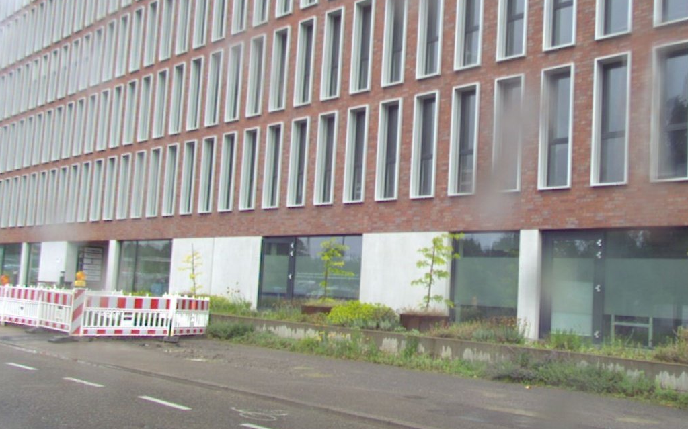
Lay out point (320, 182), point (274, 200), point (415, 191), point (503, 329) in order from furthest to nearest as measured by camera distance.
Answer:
1. point (274, 200)
2. point (320, 182)
3. point (415, 191)
4. point (503, 329)

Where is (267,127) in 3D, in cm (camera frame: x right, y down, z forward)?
(-268, -300, 2397)

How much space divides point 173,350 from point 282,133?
29.8 feet

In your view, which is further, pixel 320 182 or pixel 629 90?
pixel 320 182

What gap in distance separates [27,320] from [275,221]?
8.43m

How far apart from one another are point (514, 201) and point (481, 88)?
314 cm

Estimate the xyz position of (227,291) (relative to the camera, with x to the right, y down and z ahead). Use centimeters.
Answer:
(-422, 275, 2461)

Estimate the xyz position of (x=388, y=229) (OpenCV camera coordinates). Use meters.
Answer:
(1.30, 0.44, 19.35)

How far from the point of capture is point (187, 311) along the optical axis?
17659mm

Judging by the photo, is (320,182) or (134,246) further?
(134,246)

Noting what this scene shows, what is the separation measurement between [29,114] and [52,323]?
27.7 metres

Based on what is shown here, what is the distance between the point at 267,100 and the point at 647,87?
13611 millimetres

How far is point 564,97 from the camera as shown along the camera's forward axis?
17.5 meters

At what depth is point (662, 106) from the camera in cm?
1439

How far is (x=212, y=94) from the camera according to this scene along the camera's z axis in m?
27.2

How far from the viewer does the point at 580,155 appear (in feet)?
50.4

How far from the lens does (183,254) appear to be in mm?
26996

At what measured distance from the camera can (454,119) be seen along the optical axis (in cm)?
1820

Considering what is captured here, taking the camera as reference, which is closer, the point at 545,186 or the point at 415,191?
the point at 545,186

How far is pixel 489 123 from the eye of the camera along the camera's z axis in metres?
17.3

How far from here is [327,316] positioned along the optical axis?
17074 millimetres

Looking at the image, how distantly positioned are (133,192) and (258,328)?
14.8m

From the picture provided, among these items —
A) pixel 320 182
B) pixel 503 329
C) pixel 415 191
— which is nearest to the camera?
pixel 503 329
